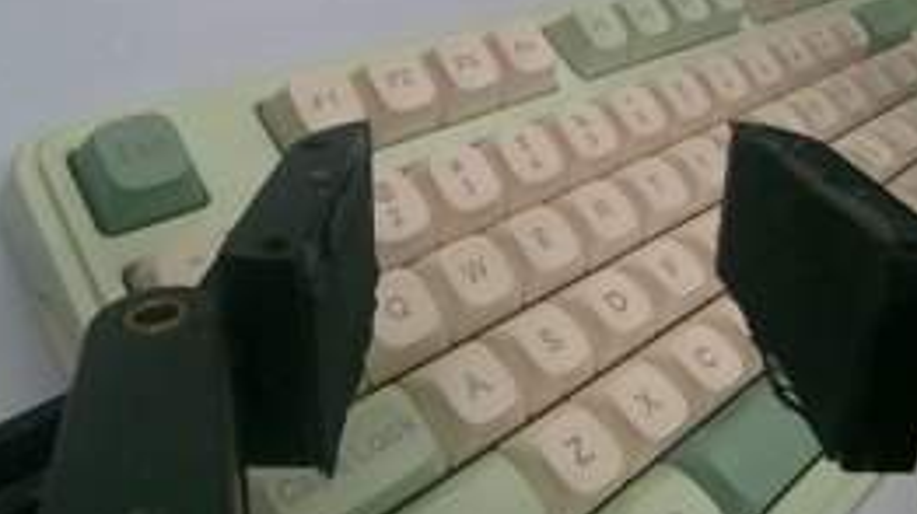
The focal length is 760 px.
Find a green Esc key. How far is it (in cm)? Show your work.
Pixel: (134, 169)
Edge pixels: (82, 189), (188, 154)
Size in the image = √((188 − 82)² + (189 − 154)²) = 112 px
Physical size ≈ 1.9 cm
Distance = focal length × physical size ÷ size in the image = 760 × 1.9 ÷ 112 = 12.9 cm
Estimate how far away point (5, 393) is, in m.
0.14
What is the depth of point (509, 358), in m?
0.14
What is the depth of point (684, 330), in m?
0.16
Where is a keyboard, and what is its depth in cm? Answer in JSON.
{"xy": [579, 452], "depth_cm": 13.1}
